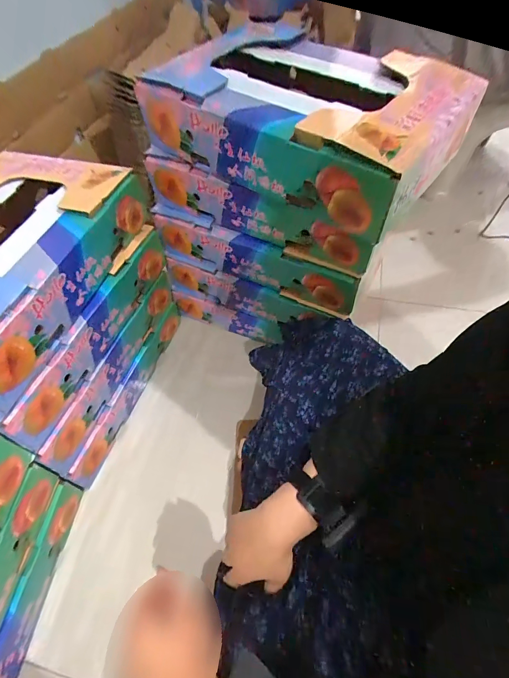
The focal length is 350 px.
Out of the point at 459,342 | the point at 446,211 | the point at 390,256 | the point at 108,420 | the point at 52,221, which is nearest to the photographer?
the point at 459,342

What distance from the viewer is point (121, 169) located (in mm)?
547

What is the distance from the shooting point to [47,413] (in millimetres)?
485

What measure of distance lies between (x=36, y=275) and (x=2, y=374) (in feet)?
0.408

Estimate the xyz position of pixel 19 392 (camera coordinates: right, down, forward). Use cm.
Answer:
(-29.1, 6.6, 43.0)

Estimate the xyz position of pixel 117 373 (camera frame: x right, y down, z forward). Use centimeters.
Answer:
(-25.1, 6.4, 63.9)

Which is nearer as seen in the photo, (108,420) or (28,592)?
(28,592)

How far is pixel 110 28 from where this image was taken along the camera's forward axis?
2.823 ft

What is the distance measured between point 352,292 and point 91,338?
0.417 metres

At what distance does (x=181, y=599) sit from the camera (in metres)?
0.397

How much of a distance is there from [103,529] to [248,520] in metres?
0.343

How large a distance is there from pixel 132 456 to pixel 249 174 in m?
0.544

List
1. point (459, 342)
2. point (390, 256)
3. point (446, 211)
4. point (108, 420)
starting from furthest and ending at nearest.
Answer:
1. point (446, 211)
2. point (390, 256)
3. point (108, 420)
4. point (459, 342)

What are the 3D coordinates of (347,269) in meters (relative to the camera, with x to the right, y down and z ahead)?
(0.143, -0.106, 0.531)

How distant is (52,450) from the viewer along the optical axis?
51.4 centimetres

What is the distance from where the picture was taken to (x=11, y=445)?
1.478 feet

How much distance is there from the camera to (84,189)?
53.2cm

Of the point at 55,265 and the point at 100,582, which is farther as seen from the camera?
the point at 100,582

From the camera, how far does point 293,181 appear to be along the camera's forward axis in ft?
1.575

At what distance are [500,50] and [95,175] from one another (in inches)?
34.22

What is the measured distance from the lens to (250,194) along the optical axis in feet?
1.659

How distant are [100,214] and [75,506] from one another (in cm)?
49.1
